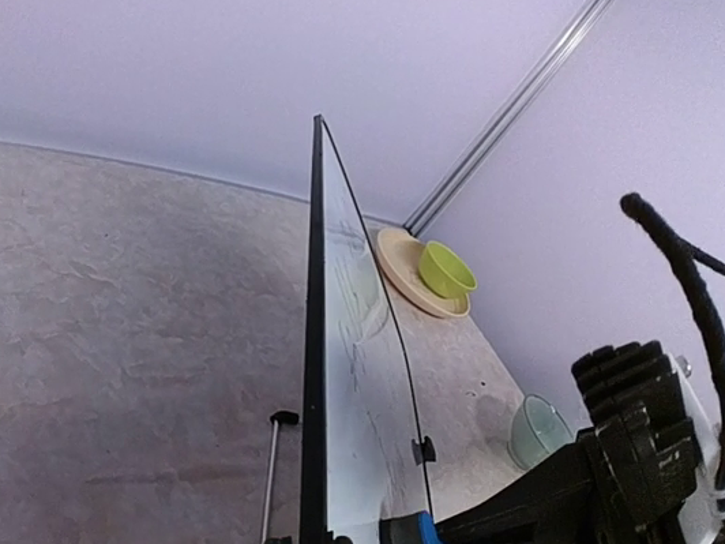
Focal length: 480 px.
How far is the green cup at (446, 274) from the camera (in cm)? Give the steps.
Real span ~ 9.9 cm
Edges: (422, 251), (465, 293)
Span in pixels = sqrt((465 - 422)**2 + (293 - 251)**2) = 60 px
Depth = focal length * real span / span in pixels = 480 * 9.9 / 60 = 79.2 cm
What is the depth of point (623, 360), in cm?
9.4
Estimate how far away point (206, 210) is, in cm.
59.6
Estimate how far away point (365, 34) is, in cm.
59.8
